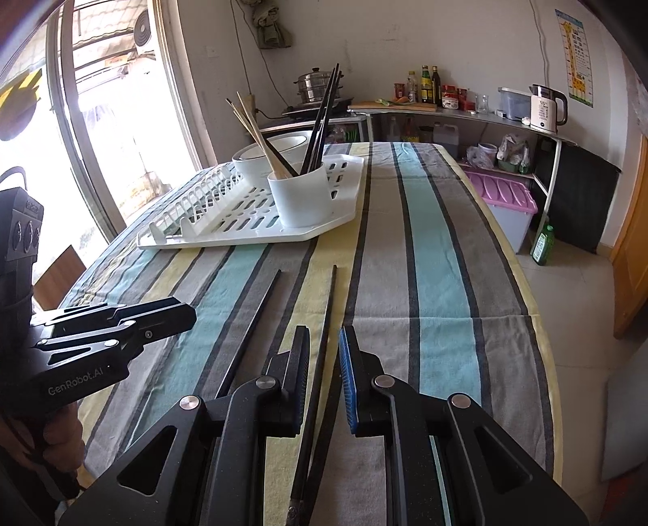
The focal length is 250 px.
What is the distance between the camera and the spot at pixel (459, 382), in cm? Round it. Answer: 13
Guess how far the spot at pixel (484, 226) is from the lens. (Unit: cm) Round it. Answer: 25
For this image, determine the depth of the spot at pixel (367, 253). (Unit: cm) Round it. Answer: 25
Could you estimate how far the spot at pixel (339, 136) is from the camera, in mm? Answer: 1198
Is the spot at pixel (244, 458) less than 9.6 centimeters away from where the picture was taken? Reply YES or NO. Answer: YES
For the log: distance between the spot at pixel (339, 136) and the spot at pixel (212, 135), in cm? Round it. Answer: 69
